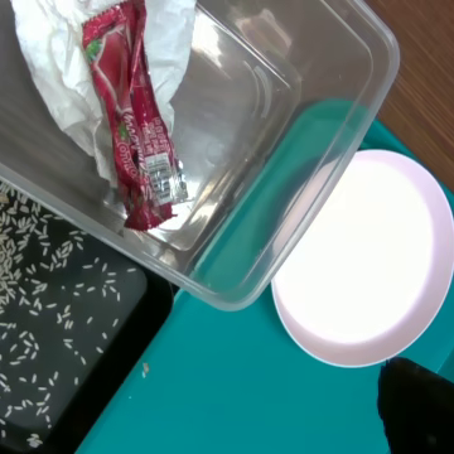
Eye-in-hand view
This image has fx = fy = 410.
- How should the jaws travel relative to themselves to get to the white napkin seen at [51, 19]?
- 3.1 in left, then 3.0 in up, then 7.7 in forward
